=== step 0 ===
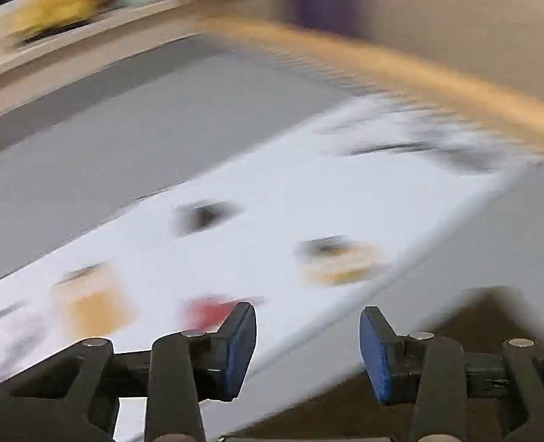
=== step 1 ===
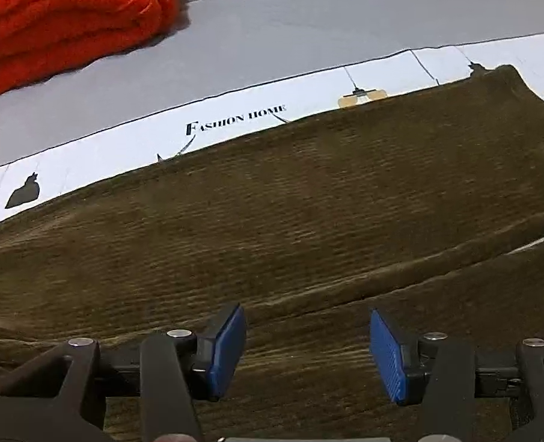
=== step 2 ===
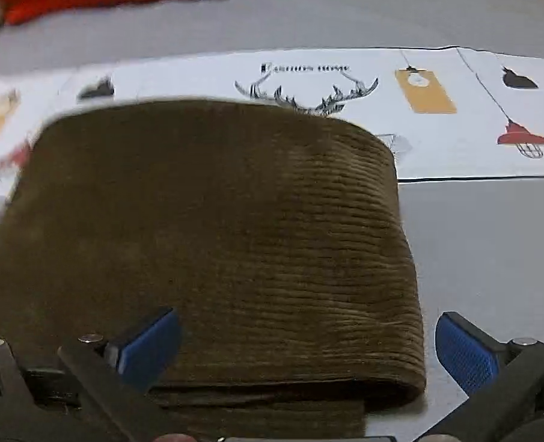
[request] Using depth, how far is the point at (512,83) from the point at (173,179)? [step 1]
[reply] approx 408 millimetres
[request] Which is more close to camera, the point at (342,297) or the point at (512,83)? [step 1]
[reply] the point at (342,297)
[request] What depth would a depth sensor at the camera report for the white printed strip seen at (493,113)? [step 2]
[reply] Somewhere near 509 millimetres.
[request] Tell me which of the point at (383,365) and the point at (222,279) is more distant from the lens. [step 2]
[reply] The farther one is the point at (222,279).
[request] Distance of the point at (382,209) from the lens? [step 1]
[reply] Somewhere near 369 millimetres.
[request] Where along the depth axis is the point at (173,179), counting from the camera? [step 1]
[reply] That's 457 millimetres.
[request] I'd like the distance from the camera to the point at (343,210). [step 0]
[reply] Close to 480 millimetres.
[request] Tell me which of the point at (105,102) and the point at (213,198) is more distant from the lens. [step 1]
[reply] It's the point at (105,102).
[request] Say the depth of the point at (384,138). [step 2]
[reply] The point at (384,138) sits about 475 millimetres away.
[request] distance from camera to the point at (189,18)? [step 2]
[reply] About 775 millimetres from the camera.
